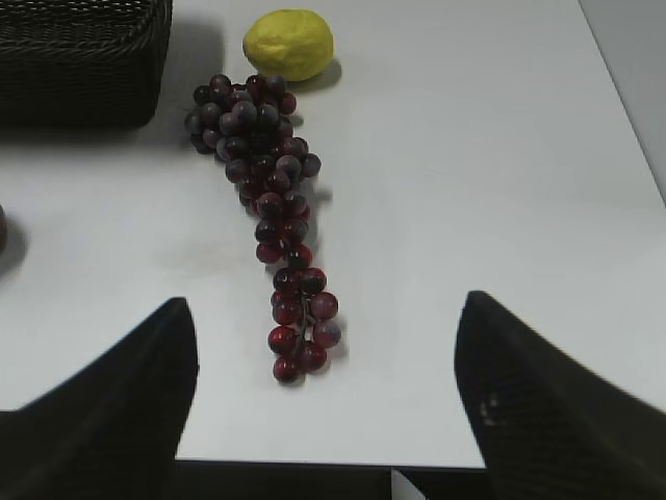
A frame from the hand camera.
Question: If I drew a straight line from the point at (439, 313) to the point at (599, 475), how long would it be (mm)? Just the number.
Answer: 326

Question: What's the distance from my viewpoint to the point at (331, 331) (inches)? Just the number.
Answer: 14.0

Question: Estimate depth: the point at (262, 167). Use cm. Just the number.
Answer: 41.4

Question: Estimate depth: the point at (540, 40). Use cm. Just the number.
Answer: 59.5

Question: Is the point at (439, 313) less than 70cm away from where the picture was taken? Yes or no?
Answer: Yes.

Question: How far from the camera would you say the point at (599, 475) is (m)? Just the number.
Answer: 0.062

